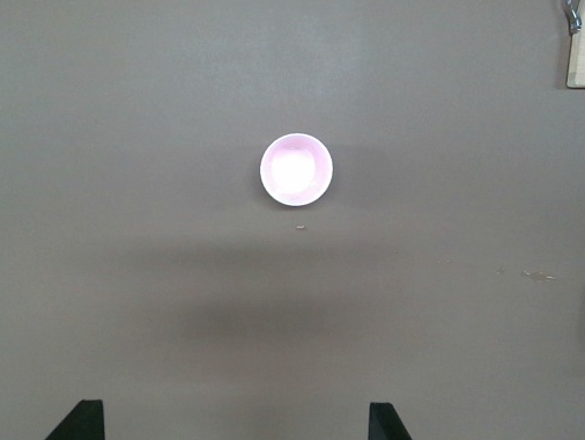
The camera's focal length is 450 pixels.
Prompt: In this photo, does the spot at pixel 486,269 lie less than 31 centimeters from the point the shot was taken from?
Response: no

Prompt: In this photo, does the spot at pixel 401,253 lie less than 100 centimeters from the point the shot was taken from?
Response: yes

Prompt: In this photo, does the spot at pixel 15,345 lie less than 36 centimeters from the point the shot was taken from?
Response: no

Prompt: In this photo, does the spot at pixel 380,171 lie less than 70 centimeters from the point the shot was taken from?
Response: yes

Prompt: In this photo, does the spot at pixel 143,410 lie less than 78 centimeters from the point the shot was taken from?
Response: yes

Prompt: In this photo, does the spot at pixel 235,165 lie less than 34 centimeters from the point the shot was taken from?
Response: no

